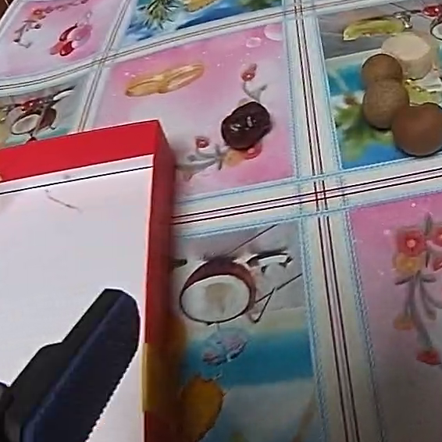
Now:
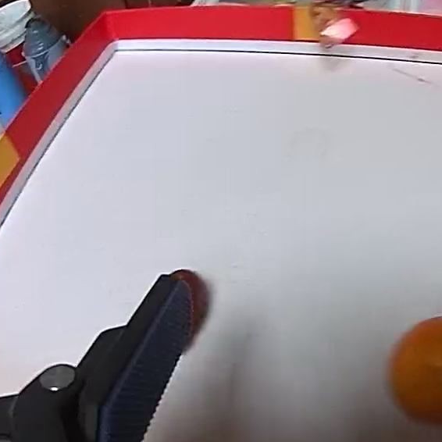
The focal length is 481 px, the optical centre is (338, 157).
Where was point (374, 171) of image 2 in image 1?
[13, 330]
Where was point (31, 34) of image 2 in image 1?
out of view
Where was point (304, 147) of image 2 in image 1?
out of view
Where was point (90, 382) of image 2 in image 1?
on the gripper
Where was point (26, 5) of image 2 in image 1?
out of view
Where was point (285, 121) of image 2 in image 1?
out of view
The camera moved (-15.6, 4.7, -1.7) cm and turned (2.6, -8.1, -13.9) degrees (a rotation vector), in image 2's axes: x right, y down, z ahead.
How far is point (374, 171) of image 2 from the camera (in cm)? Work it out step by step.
Match in image 1: (13, 330)
Lens distortion: too large to triangulate
Depth by eye ≈ 20.8 cm
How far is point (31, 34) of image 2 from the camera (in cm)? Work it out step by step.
Match in image 1: out of view, so can't triangulate
Depth by eye ≈ 128.4 cm
